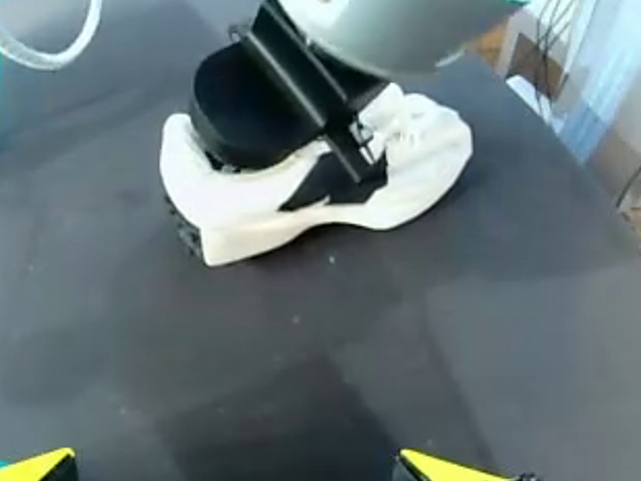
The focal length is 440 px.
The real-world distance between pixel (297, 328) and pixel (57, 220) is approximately 281 millimeters.
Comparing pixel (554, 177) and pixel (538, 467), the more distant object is pixel (554, 177).
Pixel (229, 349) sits 342 millimeters from the camera.
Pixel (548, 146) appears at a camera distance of 461 millimeters.
